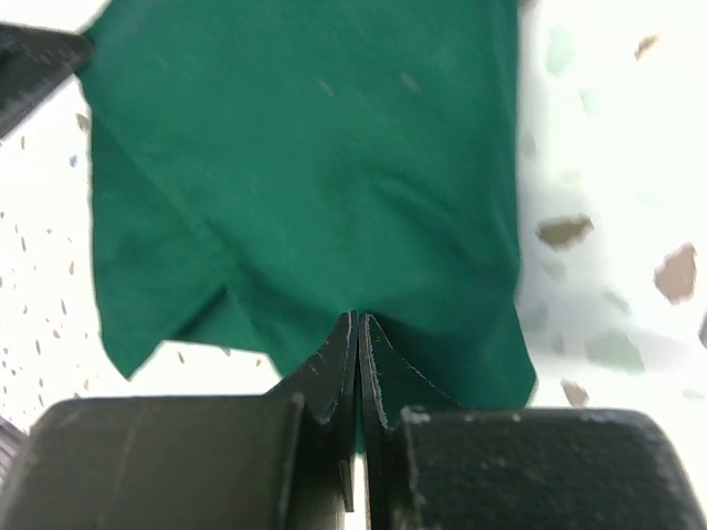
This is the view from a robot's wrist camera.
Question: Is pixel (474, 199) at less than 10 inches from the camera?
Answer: yes

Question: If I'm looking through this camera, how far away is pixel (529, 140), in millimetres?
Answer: 168 millimetres

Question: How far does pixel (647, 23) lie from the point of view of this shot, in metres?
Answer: 0.142 metres

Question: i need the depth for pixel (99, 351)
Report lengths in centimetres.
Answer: 40.6 centimetres

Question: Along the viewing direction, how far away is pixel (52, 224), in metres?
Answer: 0.426 metres

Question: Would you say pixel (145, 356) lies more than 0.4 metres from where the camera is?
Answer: no

